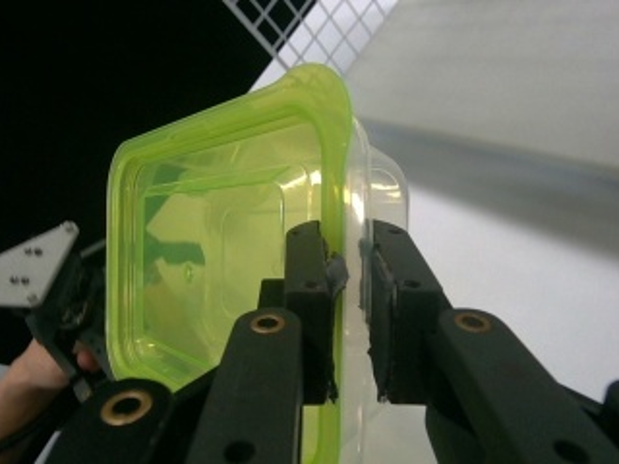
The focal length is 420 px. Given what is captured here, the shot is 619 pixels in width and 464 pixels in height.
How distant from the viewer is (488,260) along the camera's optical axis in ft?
0.815

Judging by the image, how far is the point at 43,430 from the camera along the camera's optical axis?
0.422 meters

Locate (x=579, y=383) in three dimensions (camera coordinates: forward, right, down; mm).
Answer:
(192, 124, 70)

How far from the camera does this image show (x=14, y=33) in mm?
931

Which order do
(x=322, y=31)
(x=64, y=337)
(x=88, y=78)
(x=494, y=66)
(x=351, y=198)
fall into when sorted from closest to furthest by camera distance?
(x=351, y=198)
(x=494, y=66)
(x=64, y=337)
(x=322, y=31)
(x=88, y=78)

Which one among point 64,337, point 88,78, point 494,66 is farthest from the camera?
point 88,78

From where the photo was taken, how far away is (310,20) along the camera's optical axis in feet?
1.843

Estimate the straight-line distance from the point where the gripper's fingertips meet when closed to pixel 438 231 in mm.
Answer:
186

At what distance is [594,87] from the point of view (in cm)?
24.4

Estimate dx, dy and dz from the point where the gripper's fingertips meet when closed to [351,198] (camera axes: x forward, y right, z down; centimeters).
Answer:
(0.0, 0.3, -1.8)

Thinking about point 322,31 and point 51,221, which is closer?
point 322,31

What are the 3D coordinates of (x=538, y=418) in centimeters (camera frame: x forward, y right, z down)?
(5.0, 2.8, 2.3)

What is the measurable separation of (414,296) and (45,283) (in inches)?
12.18

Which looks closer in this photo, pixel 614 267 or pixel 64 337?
pixel 614 267

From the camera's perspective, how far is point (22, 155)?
1.028 m

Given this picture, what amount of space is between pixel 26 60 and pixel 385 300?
46.44 inches

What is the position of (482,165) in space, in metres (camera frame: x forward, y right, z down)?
(0.283, 0.117, -0.045)

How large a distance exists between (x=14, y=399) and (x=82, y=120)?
0.855 m

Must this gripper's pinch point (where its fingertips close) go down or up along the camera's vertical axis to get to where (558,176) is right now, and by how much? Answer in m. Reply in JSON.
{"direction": "up", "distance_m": 0.041}

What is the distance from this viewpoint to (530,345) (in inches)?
8.37

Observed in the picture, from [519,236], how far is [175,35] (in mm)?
1090

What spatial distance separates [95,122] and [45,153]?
14.5cm

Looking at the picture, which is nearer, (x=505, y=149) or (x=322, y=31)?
(x=505, y=149)

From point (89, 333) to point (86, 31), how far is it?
93.6 cm

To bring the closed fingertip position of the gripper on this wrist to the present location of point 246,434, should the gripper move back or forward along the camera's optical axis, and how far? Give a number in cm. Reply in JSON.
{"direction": "back", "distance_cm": 6.2}

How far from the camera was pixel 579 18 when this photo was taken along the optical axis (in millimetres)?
275

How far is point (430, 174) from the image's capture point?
0.308 m
